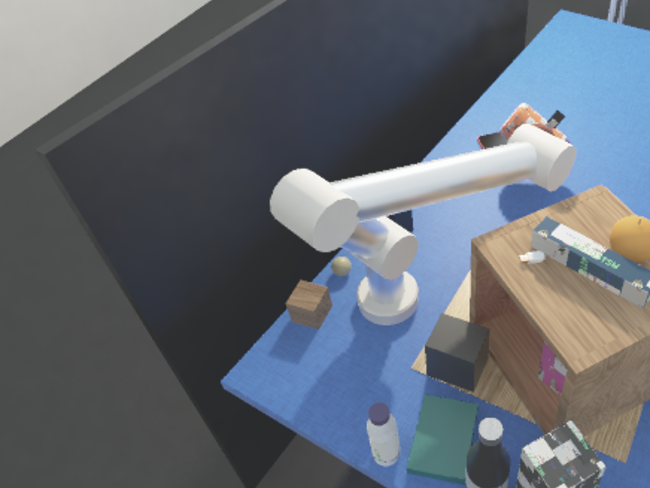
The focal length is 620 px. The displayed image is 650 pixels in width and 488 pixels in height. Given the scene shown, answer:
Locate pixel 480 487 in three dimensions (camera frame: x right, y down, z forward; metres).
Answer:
(0.212, 0.329, 0.835)

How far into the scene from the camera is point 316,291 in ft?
3.892

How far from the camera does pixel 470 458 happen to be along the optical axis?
829 millimetres

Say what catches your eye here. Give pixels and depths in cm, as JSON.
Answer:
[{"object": "box", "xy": [595, 261], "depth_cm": 85.0}, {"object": "cube", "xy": [309, 305], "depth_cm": 116.8}, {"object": "bottle", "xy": [383, 435], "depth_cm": 92.8}]

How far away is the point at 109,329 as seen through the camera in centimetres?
212.3

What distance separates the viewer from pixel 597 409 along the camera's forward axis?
905 millimetres

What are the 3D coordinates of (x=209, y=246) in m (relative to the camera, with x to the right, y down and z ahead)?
(-0.200, 0.004, 1.187)

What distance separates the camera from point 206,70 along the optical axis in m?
1.019

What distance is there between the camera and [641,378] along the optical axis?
0.899 m

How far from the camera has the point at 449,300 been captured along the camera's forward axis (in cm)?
119.1

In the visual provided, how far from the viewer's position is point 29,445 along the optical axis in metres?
1.894
